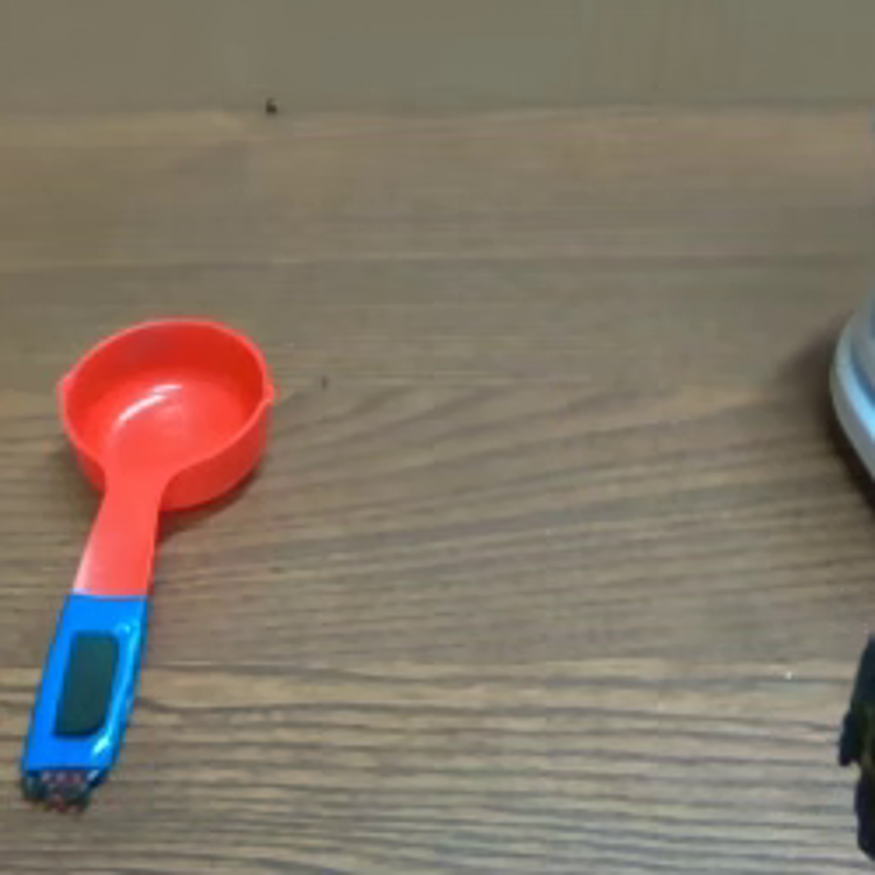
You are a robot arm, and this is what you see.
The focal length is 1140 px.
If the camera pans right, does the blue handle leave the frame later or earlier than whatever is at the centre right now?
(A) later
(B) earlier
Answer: B
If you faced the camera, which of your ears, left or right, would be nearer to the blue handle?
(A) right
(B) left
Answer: A
